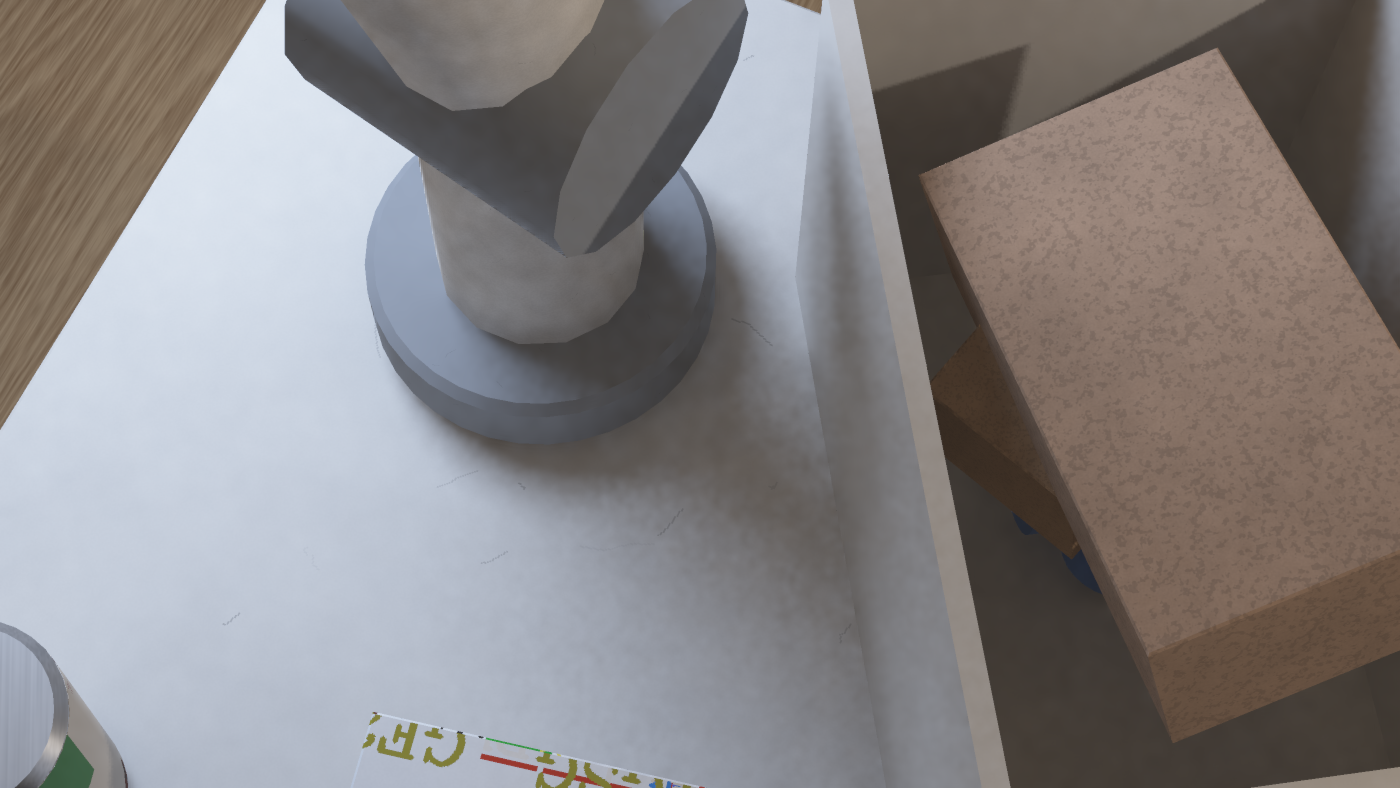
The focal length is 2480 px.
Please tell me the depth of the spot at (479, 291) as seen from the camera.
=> 37.5 in.
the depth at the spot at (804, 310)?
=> 39.9 in.
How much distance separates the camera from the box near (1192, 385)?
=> 29.8 in.
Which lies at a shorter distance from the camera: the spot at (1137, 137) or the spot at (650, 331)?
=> The spot at (1137, 137).
